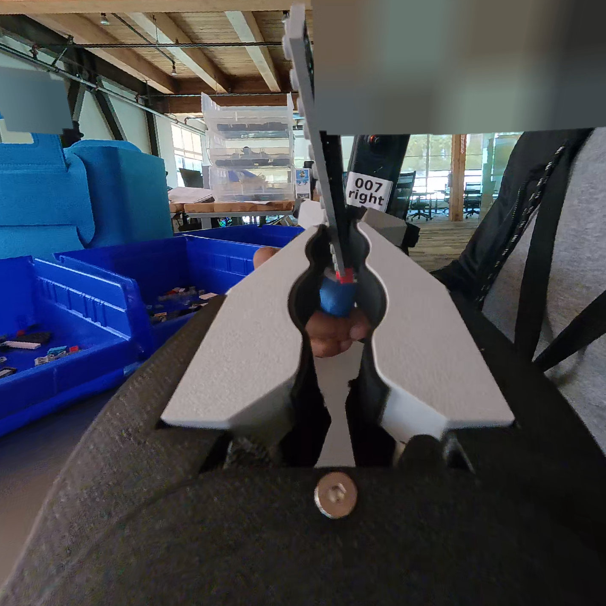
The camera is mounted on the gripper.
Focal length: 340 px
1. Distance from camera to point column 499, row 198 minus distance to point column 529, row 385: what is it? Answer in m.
0.280
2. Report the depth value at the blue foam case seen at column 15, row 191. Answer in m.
0.555
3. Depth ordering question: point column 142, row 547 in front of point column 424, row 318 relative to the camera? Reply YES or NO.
YES
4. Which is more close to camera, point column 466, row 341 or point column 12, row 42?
point column 466, row 341
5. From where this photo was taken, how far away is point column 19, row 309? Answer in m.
0.523
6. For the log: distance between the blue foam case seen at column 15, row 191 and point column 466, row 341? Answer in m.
0.697
